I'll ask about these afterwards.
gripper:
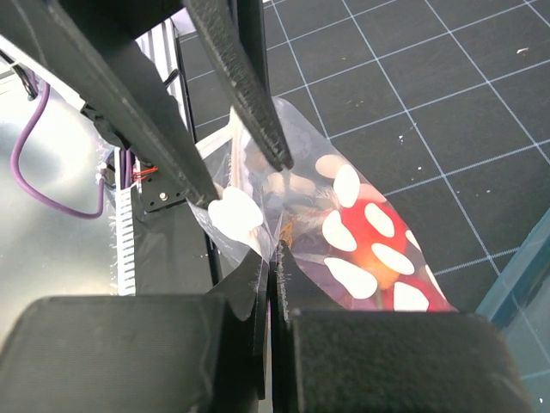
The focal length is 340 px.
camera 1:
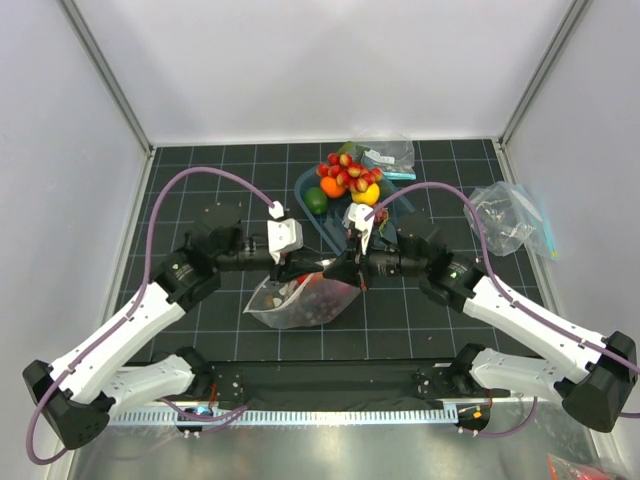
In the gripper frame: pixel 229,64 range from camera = 0.089 meters.
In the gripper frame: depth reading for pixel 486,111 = 0.413 meters.
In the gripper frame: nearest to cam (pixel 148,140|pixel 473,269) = Pixel 148,140.
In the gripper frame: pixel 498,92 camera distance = 0.420 meters.
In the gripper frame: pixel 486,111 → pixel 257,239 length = 0.419 meters.
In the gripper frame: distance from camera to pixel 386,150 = 0.426 meters.
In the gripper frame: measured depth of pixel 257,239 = 0.118 meters.
